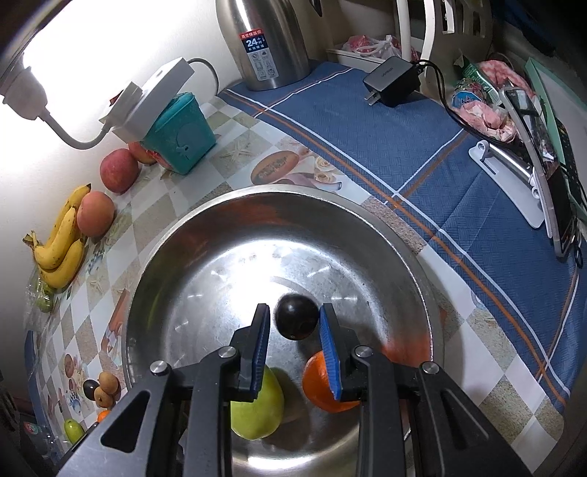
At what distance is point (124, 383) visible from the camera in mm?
160

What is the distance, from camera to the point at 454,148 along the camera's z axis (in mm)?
177

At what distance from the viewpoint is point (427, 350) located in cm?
9.7

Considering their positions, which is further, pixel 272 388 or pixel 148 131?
pixel 148 131

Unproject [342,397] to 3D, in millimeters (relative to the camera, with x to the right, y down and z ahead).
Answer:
(18, 50, 65)

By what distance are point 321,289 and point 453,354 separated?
0.357 ft

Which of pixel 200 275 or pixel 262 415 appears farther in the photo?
pixel 200 275

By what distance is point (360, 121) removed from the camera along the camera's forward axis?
0.721ft

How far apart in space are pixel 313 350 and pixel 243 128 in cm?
27.4

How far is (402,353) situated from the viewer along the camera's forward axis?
116 mm

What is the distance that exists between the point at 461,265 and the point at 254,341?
0.153 meters

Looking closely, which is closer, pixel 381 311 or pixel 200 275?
pixel 381 311

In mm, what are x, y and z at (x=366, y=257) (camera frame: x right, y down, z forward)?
(49, 3, 142)

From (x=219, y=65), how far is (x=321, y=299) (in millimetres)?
462

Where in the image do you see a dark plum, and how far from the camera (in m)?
(296, 317), 0.115 m

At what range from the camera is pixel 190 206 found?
0.224 m

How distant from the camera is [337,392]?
65 mm

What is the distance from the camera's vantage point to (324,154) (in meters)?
0.208
